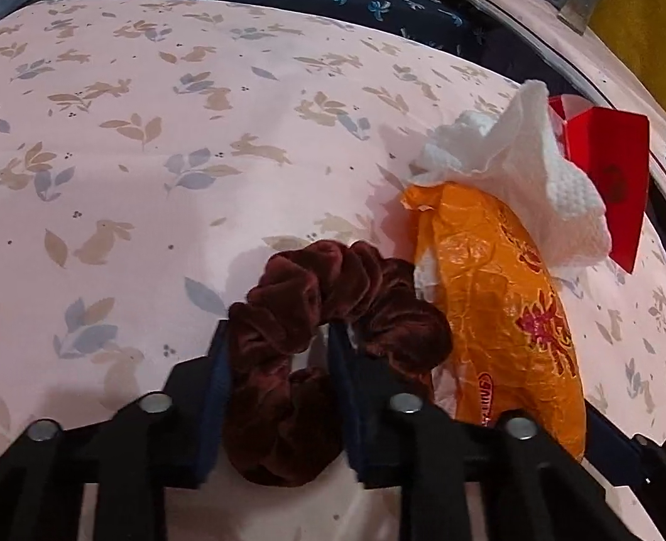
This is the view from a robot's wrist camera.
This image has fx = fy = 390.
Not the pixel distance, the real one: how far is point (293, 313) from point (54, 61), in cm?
24.1 centimeters
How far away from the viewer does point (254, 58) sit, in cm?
22.4 centimeters
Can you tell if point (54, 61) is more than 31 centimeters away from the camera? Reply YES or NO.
NO
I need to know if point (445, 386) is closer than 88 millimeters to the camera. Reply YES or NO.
NO
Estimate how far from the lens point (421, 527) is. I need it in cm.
5.2 centimeters
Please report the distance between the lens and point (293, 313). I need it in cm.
10.9 centimeters
